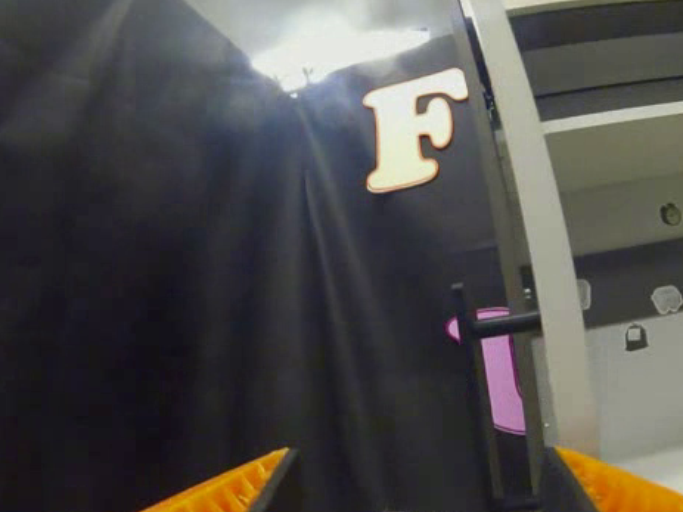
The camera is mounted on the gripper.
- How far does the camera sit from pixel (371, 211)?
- Maybe 1020 mm.
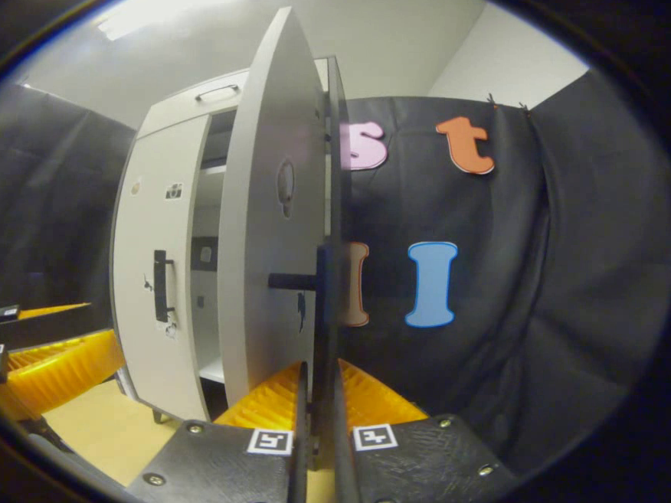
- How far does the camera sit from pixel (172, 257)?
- Maybe 394 mm.
